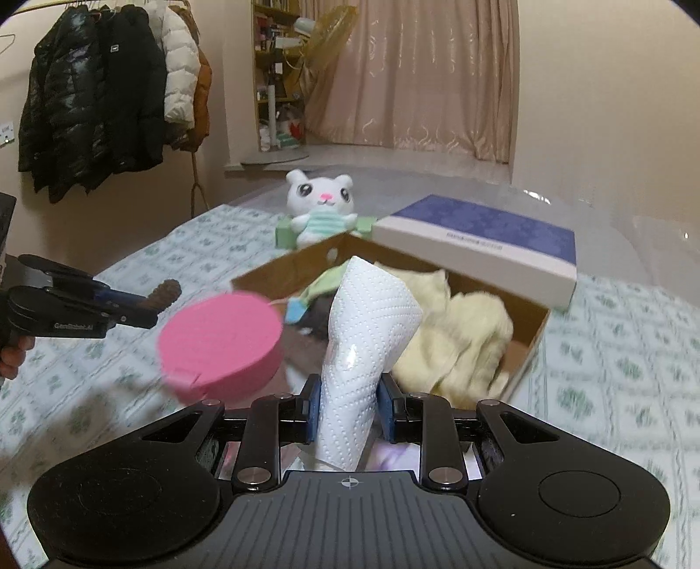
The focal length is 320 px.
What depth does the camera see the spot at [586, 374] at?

Close to 31.4cm.

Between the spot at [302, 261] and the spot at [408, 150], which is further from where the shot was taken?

The more distant is the spot at [408, 150].

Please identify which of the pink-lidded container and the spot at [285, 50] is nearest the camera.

The pink-lidded container is closest.

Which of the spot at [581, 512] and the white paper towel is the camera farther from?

I think the white paper towel.

